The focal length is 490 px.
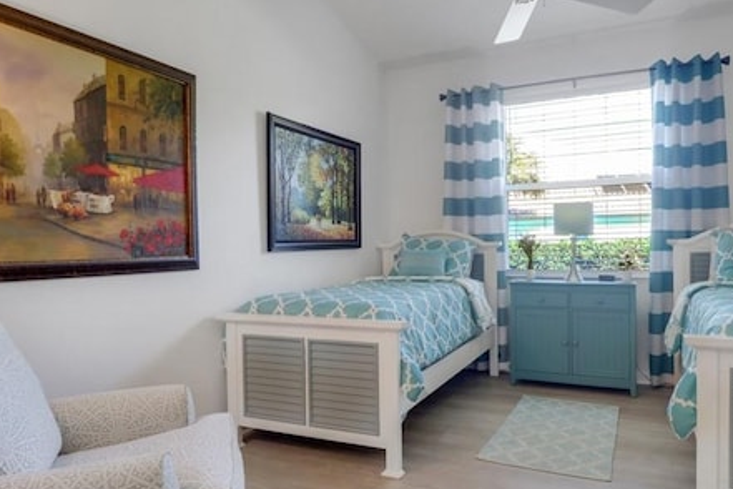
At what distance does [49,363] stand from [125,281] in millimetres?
458

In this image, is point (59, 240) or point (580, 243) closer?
point (59, 240)

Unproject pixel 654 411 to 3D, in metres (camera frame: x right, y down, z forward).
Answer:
(1.86, 1.08, 2.93)

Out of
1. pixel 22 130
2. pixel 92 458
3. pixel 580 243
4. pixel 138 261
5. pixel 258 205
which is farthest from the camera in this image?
pixel 580 243

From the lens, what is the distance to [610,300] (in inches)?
131

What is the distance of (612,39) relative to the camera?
372cm

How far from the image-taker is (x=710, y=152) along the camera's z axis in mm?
3310

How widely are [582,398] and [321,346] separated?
198cm

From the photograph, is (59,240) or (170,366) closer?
(59,240)

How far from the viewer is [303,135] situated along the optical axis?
3592 millimetres

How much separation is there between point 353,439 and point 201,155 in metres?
1.71

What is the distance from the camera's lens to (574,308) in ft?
11.3

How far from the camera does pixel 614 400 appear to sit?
10.4 feet

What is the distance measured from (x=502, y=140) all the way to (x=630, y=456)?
265cm

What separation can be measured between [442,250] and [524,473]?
1993mm

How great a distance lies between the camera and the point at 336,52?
4.02m

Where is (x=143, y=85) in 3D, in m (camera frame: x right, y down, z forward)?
(-1.04, -0.75, 2.54)

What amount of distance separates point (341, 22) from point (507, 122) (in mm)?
1593

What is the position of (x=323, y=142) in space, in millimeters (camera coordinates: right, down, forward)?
(-301, -754, 3785)

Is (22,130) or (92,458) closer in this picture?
(92,458)

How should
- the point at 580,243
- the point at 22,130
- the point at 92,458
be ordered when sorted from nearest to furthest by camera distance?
the point at 92,458 < the point at 22,130 < the point at 580,243

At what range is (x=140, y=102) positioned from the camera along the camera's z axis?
2519 mm

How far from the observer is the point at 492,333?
12.8 ft
